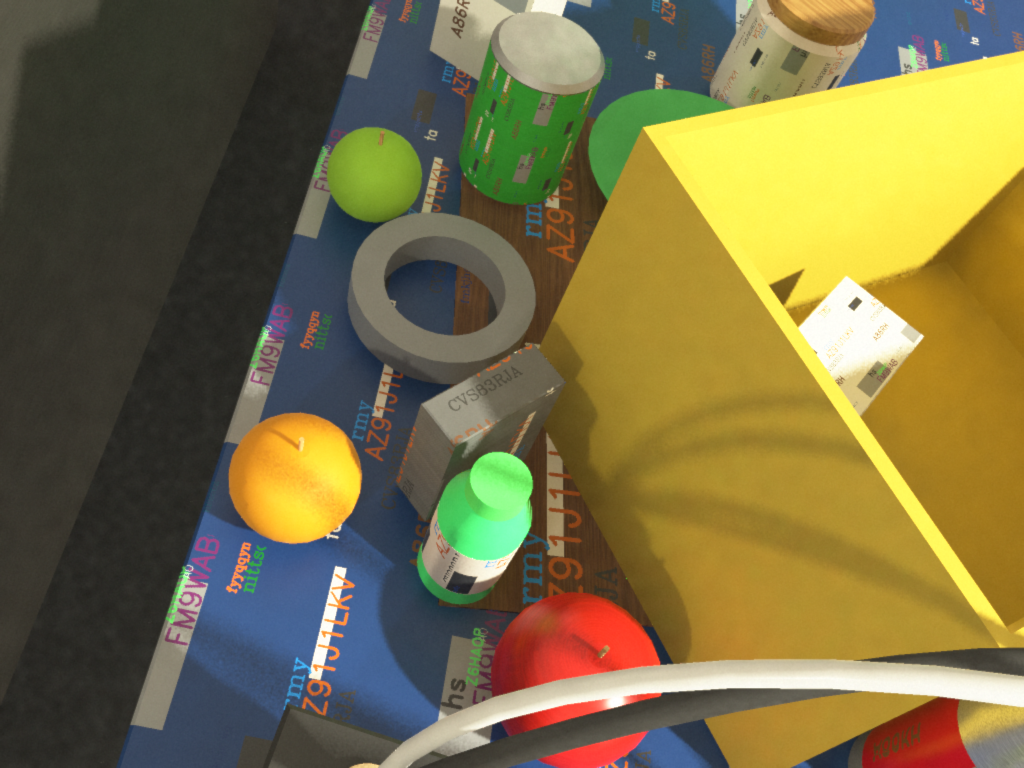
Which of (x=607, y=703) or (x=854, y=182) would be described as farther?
(x=854, y=182)

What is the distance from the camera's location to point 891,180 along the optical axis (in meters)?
0.616

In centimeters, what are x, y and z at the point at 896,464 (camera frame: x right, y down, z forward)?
(25.0, 5.2, 67.5)

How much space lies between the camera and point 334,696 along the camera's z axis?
51.6 centimetres

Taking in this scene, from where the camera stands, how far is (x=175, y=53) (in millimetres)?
1333

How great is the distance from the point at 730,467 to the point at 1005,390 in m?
0.364

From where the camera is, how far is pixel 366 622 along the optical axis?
0.540 meters

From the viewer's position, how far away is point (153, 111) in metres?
1.297

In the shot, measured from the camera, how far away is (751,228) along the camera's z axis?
1.911ft

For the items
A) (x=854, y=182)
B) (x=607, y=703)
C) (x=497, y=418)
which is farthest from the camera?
(x=854, y=182)

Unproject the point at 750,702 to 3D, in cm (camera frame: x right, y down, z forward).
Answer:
(6.2, 8.3, 26.9)

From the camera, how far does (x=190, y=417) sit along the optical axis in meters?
1.531

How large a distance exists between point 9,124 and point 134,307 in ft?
1.948

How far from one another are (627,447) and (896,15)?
0.636 m

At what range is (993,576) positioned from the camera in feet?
2.121

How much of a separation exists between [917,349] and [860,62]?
31.3 cm

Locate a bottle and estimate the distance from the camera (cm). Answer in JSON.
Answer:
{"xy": [476, 529], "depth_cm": 49.1}

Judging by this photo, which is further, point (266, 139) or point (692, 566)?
point (266, 139)

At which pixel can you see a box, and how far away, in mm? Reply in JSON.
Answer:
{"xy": [477, 424], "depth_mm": 513}
